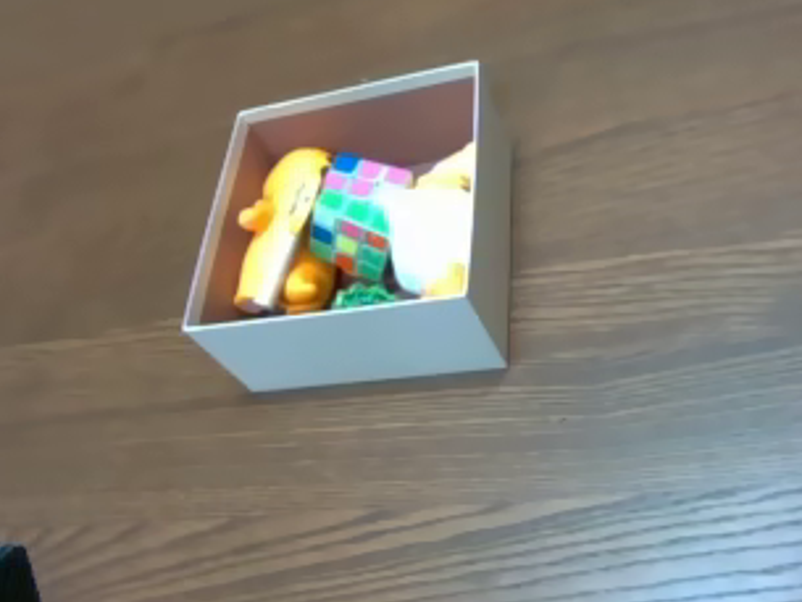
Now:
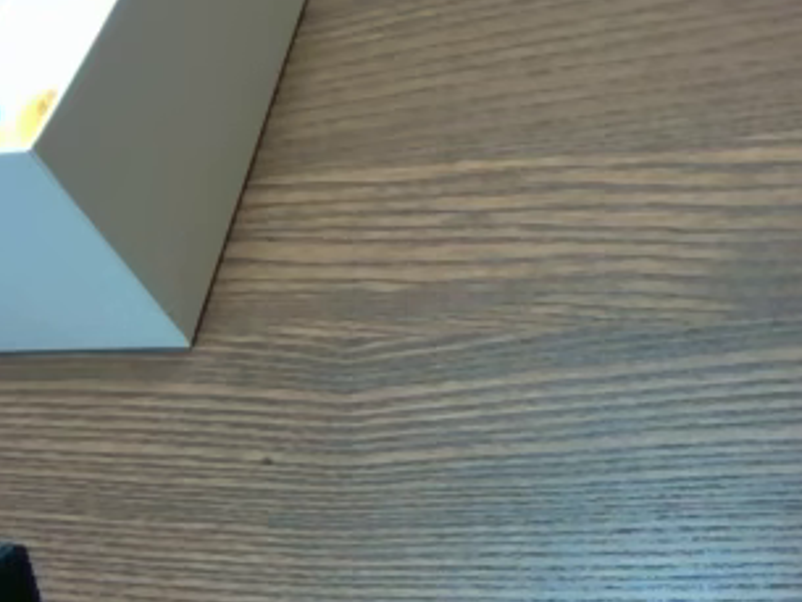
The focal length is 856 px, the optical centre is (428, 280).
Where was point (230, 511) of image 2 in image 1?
[551, 444]
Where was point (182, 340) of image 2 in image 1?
[503, 365]
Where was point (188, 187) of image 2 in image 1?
[497, 288]
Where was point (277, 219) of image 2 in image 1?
[534, 294]
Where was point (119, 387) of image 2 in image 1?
[474, 391]
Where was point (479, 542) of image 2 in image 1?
[674, 445]
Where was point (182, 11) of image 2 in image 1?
[486, 200]
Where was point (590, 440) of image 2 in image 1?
[718, 396]
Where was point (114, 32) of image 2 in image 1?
[475, 228]
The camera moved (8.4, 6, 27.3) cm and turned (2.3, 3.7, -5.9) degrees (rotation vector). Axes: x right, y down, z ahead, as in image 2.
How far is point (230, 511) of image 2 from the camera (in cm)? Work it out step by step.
Same point in image 1: (551, 444)
Lens distortion: small
Corrected for the turn = (551, 444) rotated by (-2.3, -3.7, 5.9) degrees = (477, 488)
Parallax in x = 477 − 230 = 247 px
Pixels from centre = 477 − 428 = 49 px
Depth = (focal length × move right − pixels from centre × move ahead) ÷ parallax = (856 × 8.4 − 49 × 27.3) ÷ 247 = (7190.4 − 1337.7) ÷ 247 = 5852.7 ÷ 247 = 23.7 cm
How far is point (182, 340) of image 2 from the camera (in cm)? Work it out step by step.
Same point in image 1: (503, 365)
Lens distortion: small
Corrected for the turn = (503, 365) rotated by (-2.3, -3.7, 5.9) degrees = (437, 404)
Parallax in x = 437 − 182 = 255 px
Pixels from centre = 437 − 428 = 9 px
Depth = (focal length × move right − pixels from centre × move ahead) ÷ parallax = (856 × 8.4 − 9 × 27.3) ÷ 255 = (7190.4 − 245.7) ÷ 255 = 6944.7 ÷ 255 = 27.2 cm
